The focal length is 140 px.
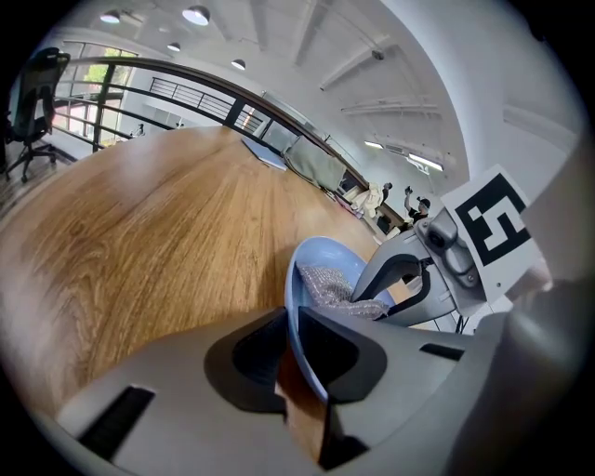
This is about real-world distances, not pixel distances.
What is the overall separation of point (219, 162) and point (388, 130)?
509.2 cm

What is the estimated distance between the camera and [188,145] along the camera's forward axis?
22.6 centimetres

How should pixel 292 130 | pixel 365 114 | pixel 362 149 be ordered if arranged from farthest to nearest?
pixel 362 149
pixel 365 114
pixel 292 130

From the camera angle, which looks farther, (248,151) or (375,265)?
(248,151)

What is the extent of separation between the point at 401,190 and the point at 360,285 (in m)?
5.21

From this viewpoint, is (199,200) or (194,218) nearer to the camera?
(194,218)

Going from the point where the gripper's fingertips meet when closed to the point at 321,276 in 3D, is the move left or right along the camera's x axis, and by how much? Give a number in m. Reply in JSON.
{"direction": "right", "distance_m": 0.021}

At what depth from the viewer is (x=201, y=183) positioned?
6.90 inches

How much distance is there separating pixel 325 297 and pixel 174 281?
0.14 m

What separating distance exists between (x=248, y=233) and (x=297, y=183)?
400 millimetres

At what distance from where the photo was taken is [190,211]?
0.13 m

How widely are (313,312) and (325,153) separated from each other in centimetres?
78.0

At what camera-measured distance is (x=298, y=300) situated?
141mm

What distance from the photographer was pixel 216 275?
0.358ft

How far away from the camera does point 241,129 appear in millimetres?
714

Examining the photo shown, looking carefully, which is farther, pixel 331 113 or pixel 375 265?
pixel 331 113

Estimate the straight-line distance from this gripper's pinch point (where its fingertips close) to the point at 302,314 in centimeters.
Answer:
1.4

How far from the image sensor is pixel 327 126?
4064 millimetres

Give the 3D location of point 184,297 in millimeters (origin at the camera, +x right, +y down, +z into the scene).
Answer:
(-80, 43, 82)

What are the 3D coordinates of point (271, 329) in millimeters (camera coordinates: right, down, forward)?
(-16, 59, 80)

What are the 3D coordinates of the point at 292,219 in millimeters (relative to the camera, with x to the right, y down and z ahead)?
(-6, -35, 270)

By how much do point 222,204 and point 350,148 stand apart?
19.191 feet

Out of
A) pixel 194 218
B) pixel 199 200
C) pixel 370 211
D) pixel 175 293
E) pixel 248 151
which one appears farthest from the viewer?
pixel 370 211

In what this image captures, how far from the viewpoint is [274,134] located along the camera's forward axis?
12.074 ft

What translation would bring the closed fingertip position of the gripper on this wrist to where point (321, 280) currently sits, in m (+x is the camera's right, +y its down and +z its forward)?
(0.021, -0.007, 0.039)

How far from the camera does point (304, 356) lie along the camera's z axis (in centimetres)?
8.9

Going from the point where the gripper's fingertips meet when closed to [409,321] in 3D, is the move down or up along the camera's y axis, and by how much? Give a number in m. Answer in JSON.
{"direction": "down", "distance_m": 0.027}
